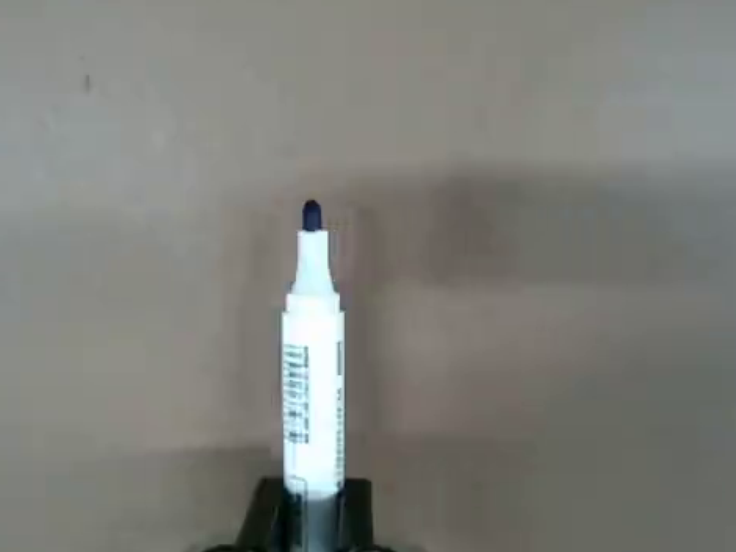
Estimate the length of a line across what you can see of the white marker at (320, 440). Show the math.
Physical size ≈ 1.4 cm
Edge pixels: (284, 440), (343, 440)
Apparent size = 343 − 284 = 59 px
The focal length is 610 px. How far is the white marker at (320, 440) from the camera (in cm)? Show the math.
Distance = focal length × physical size / apparent size = 610 × 1.4 / 59 = 14.5 cm
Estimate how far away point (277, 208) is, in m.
0.17
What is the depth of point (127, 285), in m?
0.18
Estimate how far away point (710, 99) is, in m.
0.17
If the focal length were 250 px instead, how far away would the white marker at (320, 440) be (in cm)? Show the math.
Distance = focal length × physical size / apparent size = 250 × 1.4 / 59 = 5.9 cm
